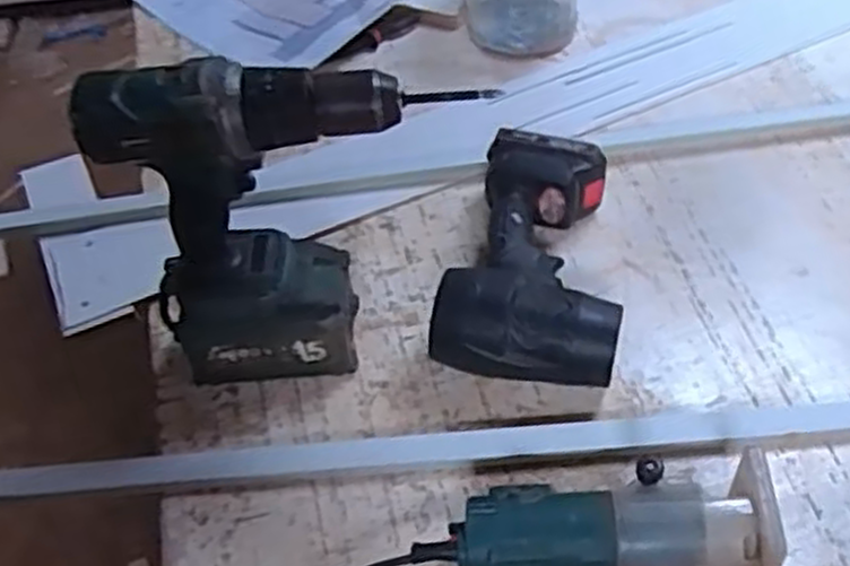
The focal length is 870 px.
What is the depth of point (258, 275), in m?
0.631
